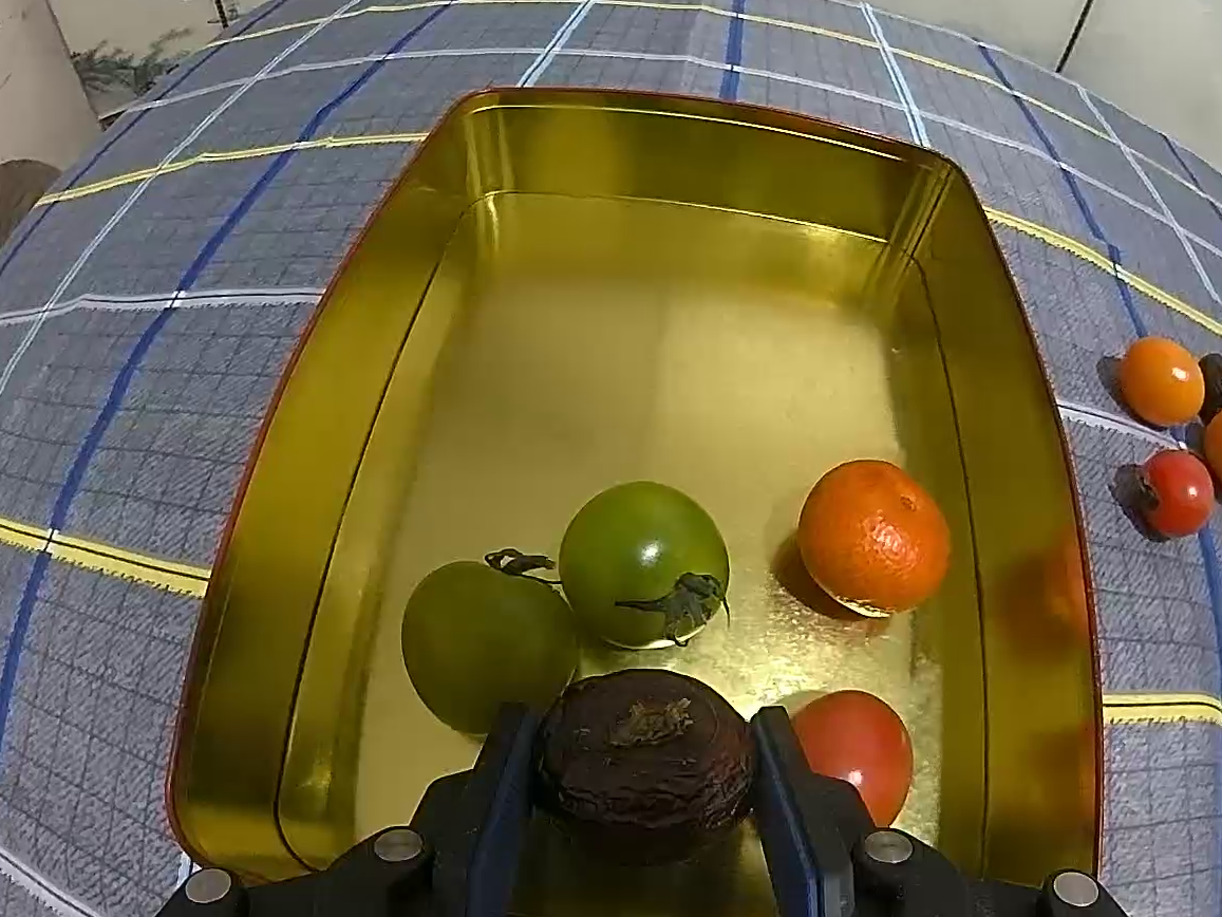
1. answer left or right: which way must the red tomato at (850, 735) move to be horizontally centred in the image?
Left.
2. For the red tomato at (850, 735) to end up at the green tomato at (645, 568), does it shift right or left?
Left.
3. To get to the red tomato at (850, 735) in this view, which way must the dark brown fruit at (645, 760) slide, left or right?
Right.
